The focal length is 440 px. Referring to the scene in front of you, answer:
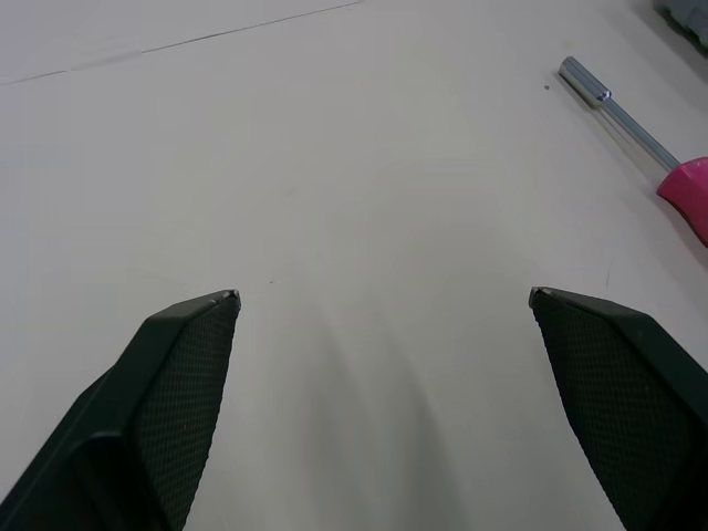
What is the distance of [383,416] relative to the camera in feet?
0.455

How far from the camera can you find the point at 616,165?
0.686ft

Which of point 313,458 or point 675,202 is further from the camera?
point 675,202

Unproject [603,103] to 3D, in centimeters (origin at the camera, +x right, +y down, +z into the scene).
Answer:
(13.2, -8.4, 22.6)

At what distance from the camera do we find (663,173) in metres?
0.206

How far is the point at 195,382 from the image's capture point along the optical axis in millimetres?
74

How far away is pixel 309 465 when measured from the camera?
13.0 centimetres

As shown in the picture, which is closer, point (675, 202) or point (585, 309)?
point (585, 309)

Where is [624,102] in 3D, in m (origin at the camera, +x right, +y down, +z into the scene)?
(0.146, -0.087, 0.231)

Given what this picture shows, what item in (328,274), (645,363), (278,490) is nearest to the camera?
(645,363)

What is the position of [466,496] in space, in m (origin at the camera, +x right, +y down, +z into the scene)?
(0.033, 0.068, 0.125)

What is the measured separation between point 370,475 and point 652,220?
0.166 meters

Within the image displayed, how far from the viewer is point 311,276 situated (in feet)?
0.534

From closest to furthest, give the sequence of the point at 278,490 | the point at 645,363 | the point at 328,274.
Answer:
the point at 645,363 → the point at 278,490 → the point at 328,274

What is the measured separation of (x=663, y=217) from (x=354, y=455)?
17.2cm

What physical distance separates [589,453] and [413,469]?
6.5 cm

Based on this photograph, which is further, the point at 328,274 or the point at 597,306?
the point at 328,274

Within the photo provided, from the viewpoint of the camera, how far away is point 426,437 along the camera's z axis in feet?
0.443

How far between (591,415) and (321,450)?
8.2cm

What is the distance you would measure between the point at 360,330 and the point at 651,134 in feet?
0.611

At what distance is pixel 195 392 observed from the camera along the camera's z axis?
7.5 centimetres

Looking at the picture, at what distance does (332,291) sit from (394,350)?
0.031 m

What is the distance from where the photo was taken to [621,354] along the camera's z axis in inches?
2.71
